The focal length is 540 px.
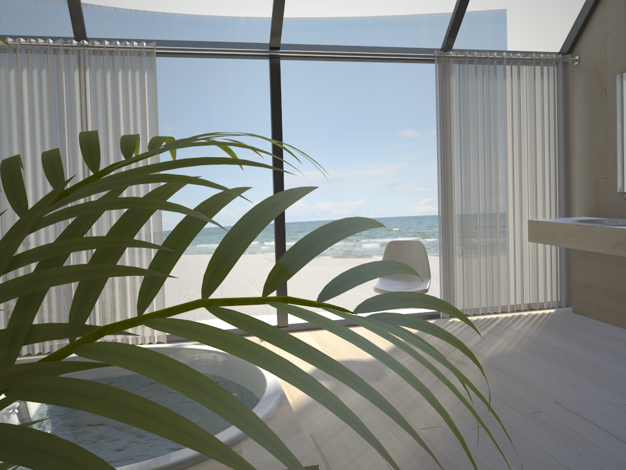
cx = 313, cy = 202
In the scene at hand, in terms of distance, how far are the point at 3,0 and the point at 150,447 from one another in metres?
12.4

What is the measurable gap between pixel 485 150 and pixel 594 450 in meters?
2.57

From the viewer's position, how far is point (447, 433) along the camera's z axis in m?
2.36

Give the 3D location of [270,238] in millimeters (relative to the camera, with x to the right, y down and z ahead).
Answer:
(-1129, 952, 14377)

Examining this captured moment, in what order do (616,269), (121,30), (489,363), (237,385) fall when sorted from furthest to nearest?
(121,30) > (616,269) > (489,363) > (237,385)

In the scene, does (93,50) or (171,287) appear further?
(171,287)

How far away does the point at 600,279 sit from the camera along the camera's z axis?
410 cm

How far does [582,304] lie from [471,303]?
34.9 inches

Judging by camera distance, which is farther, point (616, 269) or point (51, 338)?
point (616, 269)

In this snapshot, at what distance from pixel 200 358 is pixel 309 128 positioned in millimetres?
11623

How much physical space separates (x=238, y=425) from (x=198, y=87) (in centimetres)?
1428

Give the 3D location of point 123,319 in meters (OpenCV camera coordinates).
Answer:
(-1.31, 0.80, 3.72)

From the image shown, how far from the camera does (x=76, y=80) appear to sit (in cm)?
360

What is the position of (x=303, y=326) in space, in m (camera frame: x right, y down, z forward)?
(-0.07, 0.94, 4.09)

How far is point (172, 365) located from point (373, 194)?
1436 centimetres

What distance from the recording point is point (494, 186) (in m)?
4.33

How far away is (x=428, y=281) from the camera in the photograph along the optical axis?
3781mm

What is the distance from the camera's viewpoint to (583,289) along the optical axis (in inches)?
168

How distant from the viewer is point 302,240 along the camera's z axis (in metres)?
0.40

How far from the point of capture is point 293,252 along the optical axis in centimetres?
39

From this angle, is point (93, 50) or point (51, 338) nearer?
point (51, 338)

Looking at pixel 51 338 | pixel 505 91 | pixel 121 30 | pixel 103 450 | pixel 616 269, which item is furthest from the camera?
pixel 121 30

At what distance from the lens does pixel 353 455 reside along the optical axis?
2.19 m
